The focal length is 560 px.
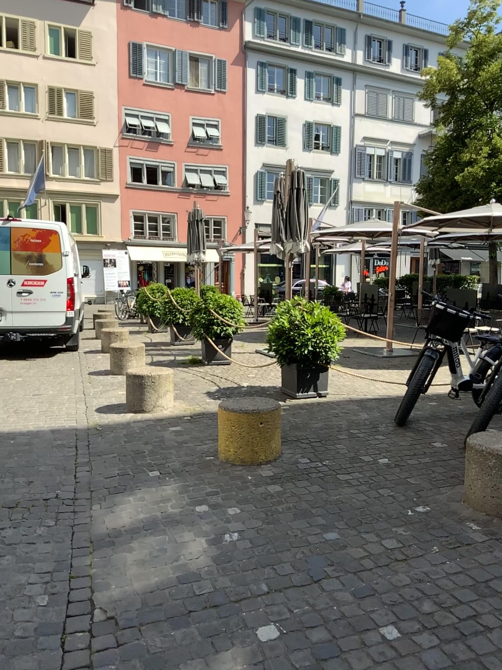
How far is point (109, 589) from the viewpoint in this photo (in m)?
2.54

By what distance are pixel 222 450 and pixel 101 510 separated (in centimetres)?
115

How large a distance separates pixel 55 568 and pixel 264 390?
235 cm

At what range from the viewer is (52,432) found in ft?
16.1

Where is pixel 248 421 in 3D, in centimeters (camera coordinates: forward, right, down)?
(421, -3, 67)

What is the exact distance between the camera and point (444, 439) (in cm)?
473

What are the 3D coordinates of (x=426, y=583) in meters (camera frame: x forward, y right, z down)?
(2.57, 0.80, 1.15)

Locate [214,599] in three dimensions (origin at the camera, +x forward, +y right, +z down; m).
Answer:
(2.47, -0.17, 1.18)

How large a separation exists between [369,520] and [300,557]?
59 cm

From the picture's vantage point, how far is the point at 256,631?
2250mm

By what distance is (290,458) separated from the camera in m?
4.28

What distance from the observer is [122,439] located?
15.6ft

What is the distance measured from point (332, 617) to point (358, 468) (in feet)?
5.91

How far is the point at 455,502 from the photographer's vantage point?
348 centimetres

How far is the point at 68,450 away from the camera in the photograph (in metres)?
4.46

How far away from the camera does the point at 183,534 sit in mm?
3068
